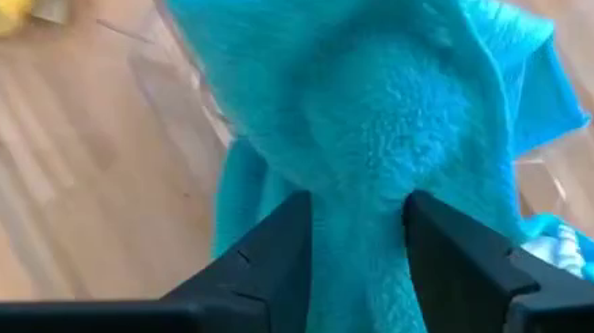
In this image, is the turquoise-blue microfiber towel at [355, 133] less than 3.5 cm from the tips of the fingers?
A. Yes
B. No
A. Yes

